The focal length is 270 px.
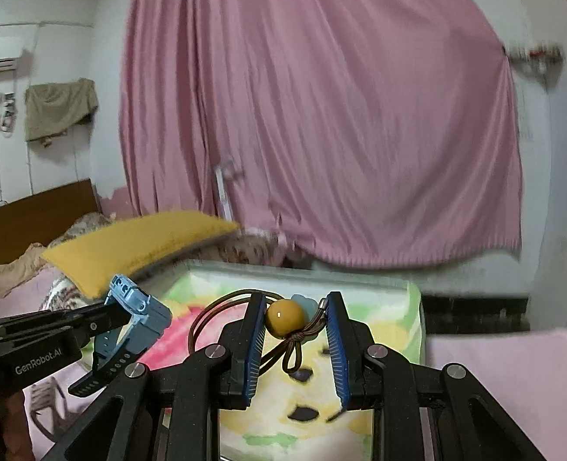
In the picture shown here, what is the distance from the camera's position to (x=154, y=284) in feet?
1.174

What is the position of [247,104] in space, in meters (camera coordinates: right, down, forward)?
(-0.196, -0.671, 1.313)

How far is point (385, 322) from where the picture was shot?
0.885ft

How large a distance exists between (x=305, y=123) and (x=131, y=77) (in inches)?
53.80

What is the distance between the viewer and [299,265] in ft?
4.665

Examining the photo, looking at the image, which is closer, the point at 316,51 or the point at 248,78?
the point at 316,51

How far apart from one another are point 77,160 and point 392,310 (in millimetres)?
2809

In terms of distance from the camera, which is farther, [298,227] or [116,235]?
[298,227]

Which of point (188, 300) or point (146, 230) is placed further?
point (146, 230)

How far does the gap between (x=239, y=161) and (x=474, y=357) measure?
1414 millimetres

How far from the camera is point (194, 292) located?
1.238 feet

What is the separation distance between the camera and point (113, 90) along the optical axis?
1.689 meters

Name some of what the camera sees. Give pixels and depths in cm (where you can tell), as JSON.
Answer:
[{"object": "bead bracelet", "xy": [285, 316]}, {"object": "tray", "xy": [414, 299], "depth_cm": 26.7}]

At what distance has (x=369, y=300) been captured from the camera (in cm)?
31.0

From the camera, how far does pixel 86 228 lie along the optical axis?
1.793 metres

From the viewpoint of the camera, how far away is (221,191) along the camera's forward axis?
1445 mm

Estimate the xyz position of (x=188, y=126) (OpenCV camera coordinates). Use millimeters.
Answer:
(-574, -627, 1458)

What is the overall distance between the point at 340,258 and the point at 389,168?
1.655ft
